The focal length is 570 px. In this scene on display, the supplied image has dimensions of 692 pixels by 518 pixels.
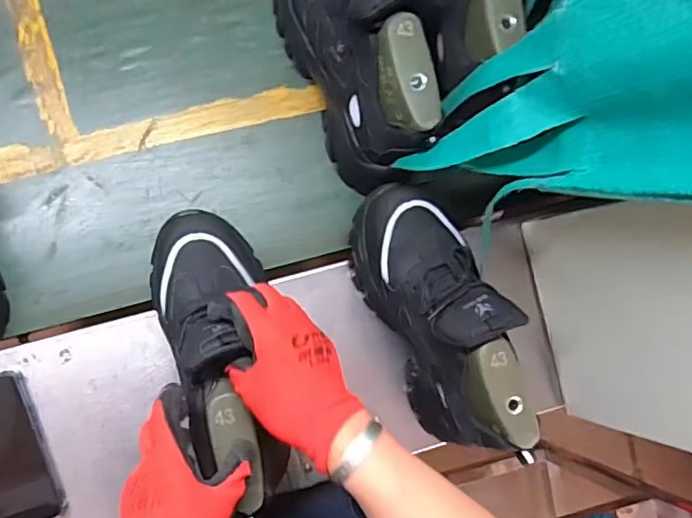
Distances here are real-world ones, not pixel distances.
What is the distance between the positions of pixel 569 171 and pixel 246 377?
32.2 centimetres

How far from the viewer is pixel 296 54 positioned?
0.71m

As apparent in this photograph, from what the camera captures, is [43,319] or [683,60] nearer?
[683,60]

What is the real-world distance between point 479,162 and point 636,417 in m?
0.32

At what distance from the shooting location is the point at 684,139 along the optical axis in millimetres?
446

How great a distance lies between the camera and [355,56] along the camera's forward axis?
2.037ft

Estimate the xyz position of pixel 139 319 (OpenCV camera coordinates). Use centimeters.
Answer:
(-22.7, 6.7, 60.1)

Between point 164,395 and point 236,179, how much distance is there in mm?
306

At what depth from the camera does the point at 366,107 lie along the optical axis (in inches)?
24.97

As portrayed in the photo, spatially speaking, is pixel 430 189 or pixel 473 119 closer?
pixel 473 119

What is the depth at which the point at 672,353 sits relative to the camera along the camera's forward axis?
1.979 feet

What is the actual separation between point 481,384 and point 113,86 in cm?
50.7

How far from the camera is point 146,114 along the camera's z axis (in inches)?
25.71

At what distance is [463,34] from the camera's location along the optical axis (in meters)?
0.65

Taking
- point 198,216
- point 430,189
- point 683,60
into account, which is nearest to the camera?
point 683,60

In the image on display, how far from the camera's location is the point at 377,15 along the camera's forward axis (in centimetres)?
57.1

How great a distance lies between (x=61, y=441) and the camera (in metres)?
0.56

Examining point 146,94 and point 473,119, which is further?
point 146,94

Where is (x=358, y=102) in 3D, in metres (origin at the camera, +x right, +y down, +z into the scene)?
(0.010, -0.163, 0.639)

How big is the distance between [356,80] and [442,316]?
0.27m

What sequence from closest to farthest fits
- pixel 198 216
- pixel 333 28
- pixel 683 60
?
1. pixel 683 60
2. pixel 198 216
3. pixel 333 28

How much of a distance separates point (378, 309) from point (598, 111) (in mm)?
280

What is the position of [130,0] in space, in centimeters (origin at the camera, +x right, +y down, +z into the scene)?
(-24.7, -29.1, 66.0)
